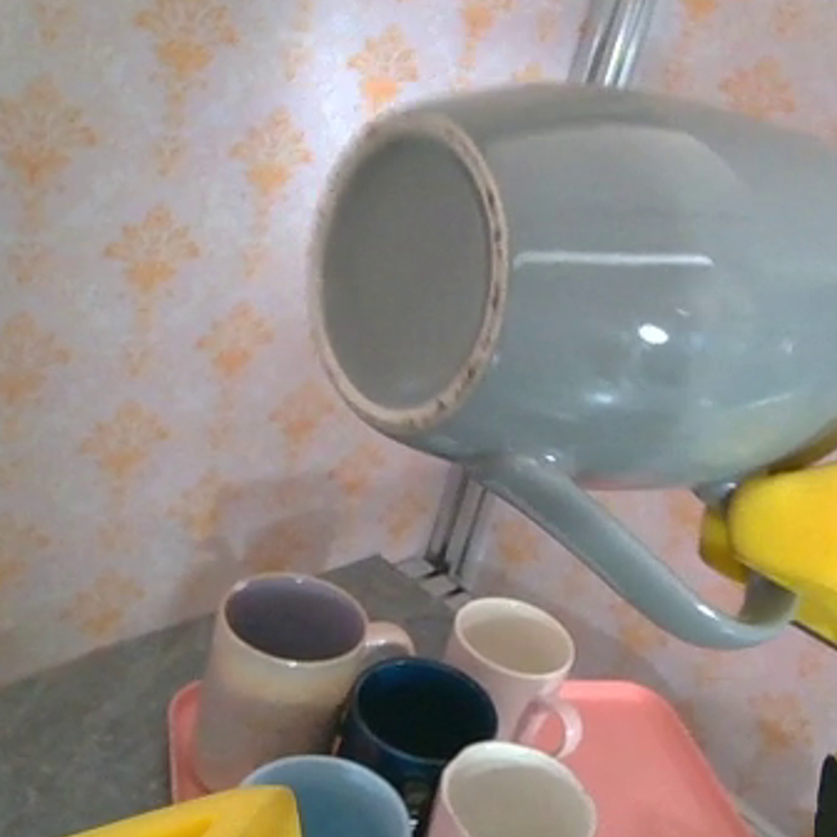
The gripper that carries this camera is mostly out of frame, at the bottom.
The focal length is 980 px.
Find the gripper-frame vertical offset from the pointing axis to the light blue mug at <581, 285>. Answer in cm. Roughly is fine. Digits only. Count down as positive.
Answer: -3
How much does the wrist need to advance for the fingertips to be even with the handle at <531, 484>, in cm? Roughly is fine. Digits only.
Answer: 8
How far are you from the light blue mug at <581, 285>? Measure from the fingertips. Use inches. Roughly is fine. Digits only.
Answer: 3
